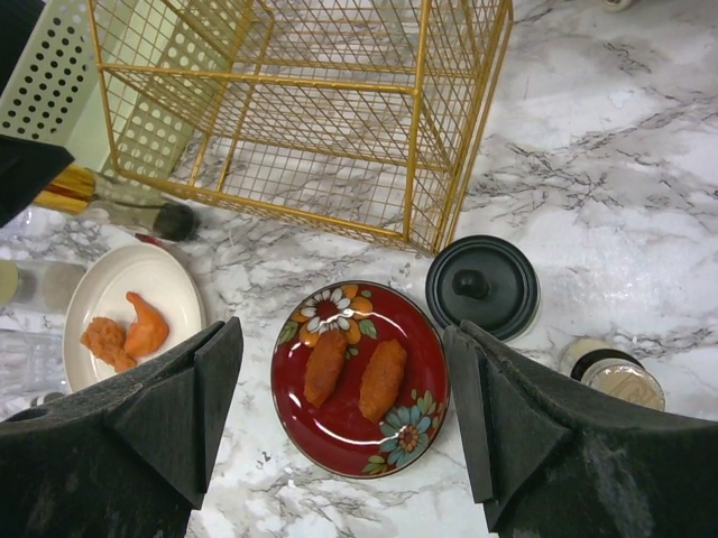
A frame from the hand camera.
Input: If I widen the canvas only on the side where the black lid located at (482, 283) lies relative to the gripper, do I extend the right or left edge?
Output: Right.
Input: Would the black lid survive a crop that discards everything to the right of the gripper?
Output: No.
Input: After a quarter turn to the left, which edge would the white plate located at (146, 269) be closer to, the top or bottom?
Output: Bottom.
